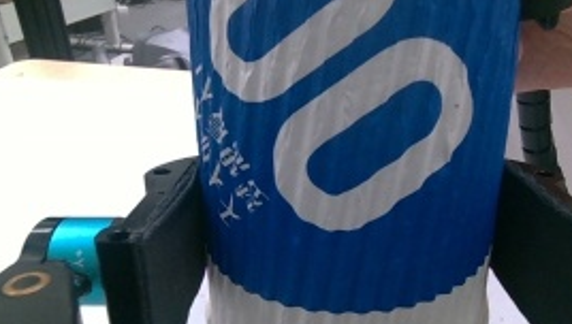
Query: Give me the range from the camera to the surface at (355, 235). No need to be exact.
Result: 75 mm
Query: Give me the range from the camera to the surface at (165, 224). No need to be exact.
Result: 79 mm
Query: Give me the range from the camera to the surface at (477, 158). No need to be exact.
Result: 77 mm
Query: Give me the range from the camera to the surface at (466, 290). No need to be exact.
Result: 85 mm
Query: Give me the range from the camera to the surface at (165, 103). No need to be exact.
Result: 468 mm
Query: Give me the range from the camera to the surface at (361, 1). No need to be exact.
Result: 65 mm
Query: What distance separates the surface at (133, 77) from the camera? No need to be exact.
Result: 534 mm
